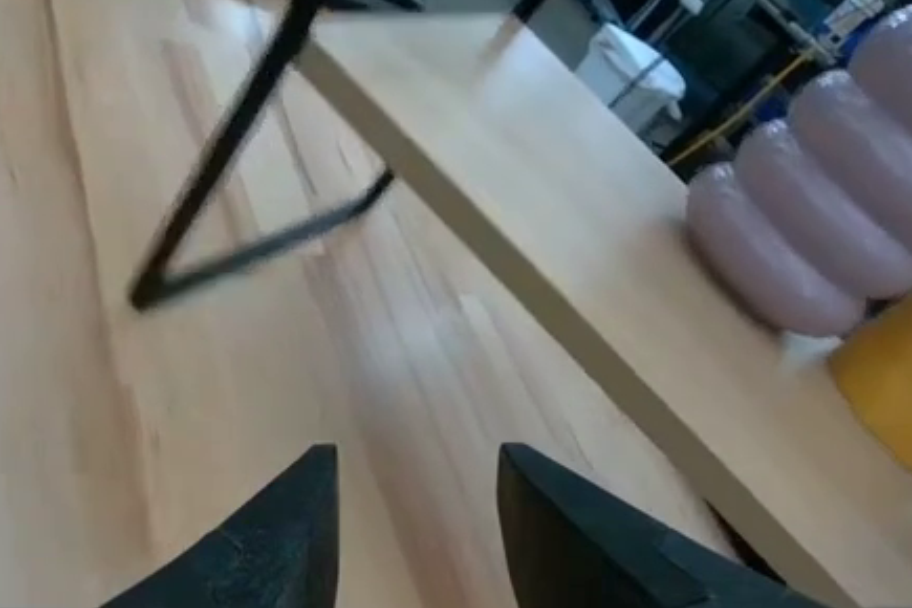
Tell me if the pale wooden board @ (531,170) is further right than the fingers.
yes

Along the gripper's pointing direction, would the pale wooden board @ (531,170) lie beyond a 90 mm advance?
yes

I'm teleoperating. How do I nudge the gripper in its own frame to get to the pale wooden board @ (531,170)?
right 50 mm, then up 31 mm, then forward 155 mm

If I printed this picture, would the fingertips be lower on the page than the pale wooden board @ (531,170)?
yes

